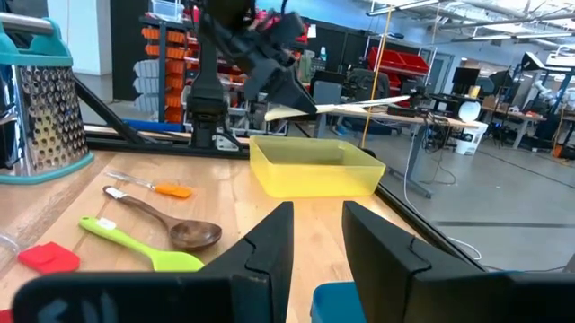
How far ahead, along the approach direction, is the wooden spoon @ <194, 234> from the gripper fingers, in cm? Format: JSON -> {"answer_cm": 22.1}
Which way should the end effector shift to line up with the wooden spoon @ <194, 234>, left or right? Format: JSON -> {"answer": "left"}
In which lateral direction, left or right, does the green spoon @ <168, 260> sit relative to the gripper? Format: JSON -> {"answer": "left"}
Given the gripper's current pointing direction, how far ahead of the fingertips is the green spoon @ <168, 260>, in cm? Format: JSON -> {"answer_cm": 16.5}
In image space from the wrist cam, does the gripper go up or down toward the wooden spoon @ <194, 234>? Format: JSON -> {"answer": "down"}
